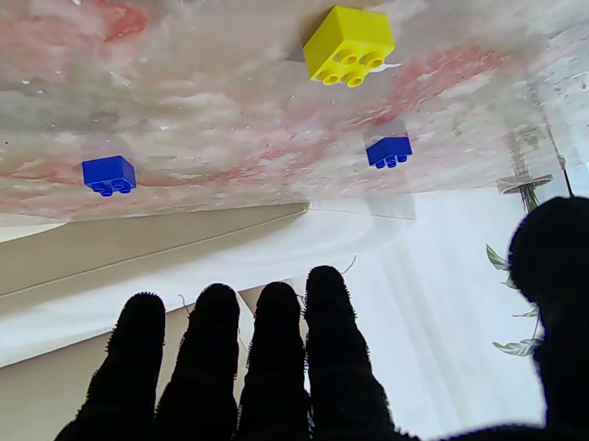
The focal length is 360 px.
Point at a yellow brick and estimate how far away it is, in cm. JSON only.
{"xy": [349, 46], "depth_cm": 17.3}
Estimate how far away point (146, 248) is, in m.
0.46
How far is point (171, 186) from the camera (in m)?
0.38
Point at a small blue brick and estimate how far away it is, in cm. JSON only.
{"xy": [107, 172], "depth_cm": 28.4}
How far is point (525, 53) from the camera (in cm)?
24.3
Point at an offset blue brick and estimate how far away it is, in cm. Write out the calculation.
Pixel: (390, 152)
Endpoints: (367, 156), (411, 149)
Size in pixels = sqrt((411 - 367)^2 + (156 - 149)^2) = 45 px
Actual size ≈ 4.3 cm
Depth = focal length * actual size / size in pixels = 360 * 4.3 / 45 = 34.4 cm
